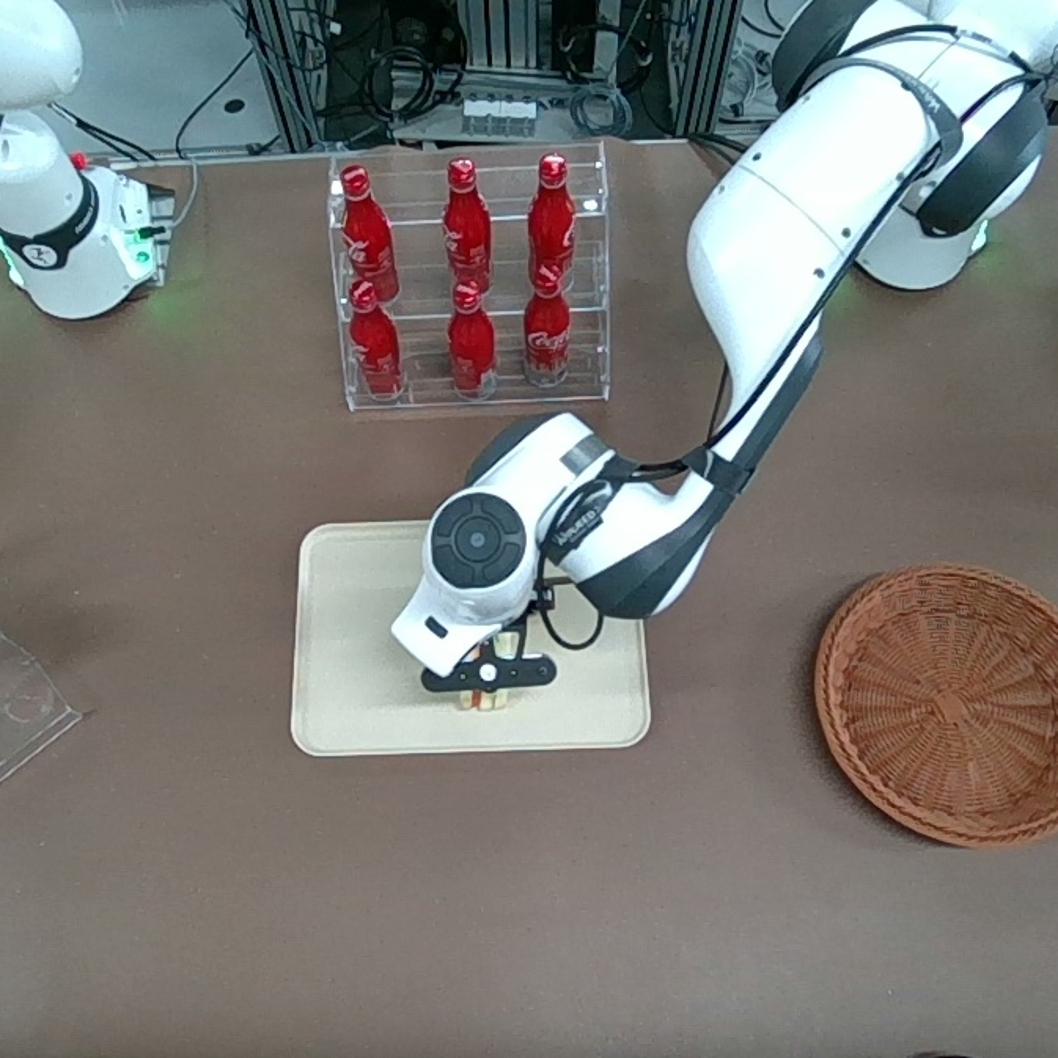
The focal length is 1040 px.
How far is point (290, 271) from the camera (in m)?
1.319
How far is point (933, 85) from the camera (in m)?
0.720
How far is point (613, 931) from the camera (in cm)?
100.4
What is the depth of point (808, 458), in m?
1.190
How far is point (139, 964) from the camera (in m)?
1.010
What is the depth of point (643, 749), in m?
1.067
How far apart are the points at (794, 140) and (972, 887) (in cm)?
72.3
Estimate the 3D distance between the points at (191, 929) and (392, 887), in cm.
20.1
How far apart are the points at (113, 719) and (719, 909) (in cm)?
65.4
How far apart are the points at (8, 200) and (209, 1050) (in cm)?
90.3
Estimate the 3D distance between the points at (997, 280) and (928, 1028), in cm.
85.8
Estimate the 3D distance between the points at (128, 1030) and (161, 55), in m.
2.227
